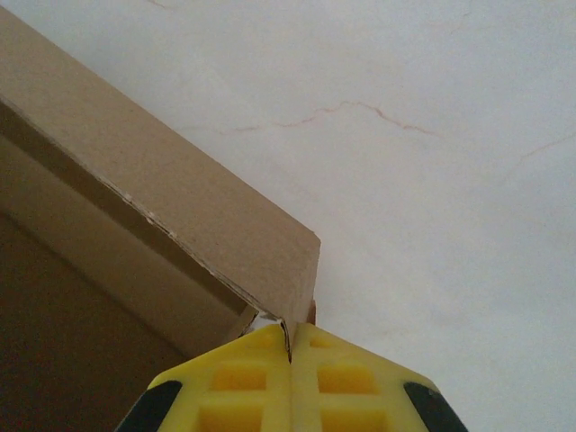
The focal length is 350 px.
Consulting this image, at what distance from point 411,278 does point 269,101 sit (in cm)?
17.1

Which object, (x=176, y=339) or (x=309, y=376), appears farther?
(x=176, y=339)

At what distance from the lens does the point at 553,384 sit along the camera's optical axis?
25.1cm

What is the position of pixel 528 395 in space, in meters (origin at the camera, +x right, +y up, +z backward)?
(0.174, -0.129, -0.251)

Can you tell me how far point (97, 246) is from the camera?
0.265 metres

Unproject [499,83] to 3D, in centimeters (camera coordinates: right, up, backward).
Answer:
(16.5, 10.3, -27.1)

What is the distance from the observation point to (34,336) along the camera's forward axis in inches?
10.18

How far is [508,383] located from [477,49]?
0.825 feet

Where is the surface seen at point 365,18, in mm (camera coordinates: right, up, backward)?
(63, 156, -277)

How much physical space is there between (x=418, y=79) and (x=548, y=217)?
0.465 feet

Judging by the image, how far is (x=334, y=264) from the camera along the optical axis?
0.261 m

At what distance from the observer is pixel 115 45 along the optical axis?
0.279 meters

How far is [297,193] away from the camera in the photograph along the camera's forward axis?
10.48 inches

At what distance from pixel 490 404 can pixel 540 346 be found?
5.6cm

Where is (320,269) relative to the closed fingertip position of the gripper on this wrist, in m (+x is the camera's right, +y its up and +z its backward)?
(0.024, -0.006, -0.168)

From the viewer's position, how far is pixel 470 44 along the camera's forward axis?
0.274 m

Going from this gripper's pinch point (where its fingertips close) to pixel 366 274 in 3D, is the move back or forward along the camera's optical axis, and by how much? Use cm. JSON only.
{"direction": "forward", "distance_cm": 16.6}

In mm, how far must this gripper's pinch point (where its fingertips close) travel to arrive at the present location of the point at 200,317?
180

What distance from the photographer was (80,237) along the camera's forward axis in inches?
10.45

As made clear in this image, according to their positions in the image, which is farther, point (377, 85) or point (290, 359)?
point (377, 85)

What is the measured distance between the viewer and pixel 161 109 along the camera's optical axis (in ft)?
0.897

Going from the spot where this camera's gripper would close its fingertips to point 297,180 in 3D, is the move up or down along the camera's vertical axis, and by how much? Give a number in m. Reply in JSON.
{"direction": "up", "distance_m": 0.060}

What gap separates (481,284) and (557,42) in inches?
7.78

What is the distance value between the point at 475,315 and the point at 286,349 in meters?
0.231
